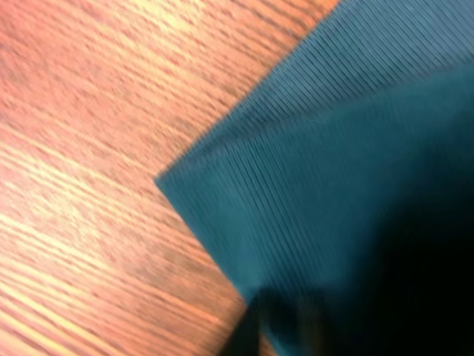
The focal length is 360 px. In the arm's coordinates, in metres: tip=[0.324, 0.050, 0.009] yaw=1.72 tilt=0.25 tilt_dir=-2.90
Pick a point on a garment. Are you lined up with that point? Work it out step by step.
Garment: at (373, 190)
Going straight down, the gripper lands at: (287, 282)
Gap right in the picture ≈ 0.024 m
Gap up in the picture ≈ 0.028 m
Picture right, in the arm's axes = (cos(yaw), sin(yaw)) = (cos(1.72), sin(1.72)) = (-0.149, 0.989)
Picture up, in the arm's axes = (-sin(yaw), cos(yaw)) = (-0.989, -0.149)
Move = gap right · picture right + gap up · picture up = 0.024 · (-0.149, 0.989) + 0.028 · (-0.989, -0.149) = (-0.031, 0.020) m
New position = tip + move = (0.324, 0.050) + (-0.031, 0.020) = (0.293, 0.070) m
Distance to move = √((-0.031)² + 0.020²) = 0.037 m
Lined up (within 0.02 m)? 0.037 ≥ 0.02, so no
